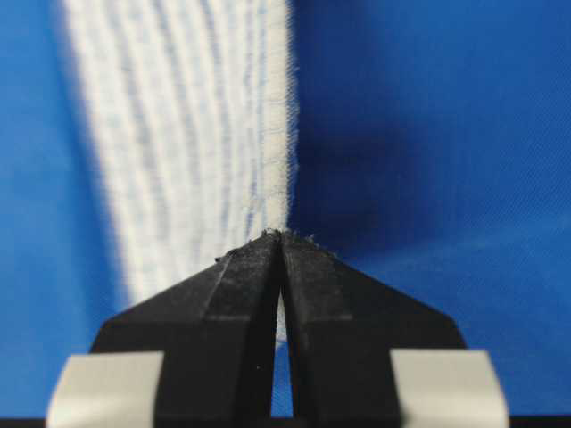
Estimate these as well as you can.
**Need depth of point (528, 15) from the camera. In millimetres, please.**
Approximately 282 mm

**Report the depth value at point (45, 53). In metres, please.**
Approximately 0.307 m

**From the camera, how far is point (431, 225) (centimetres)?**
Approximately 27.0 cm

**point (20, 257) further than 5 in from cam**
Yes

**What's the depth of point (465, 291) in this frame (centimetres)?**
Approximately 26.4 cm

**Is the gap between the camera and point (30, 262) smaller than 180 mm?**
No

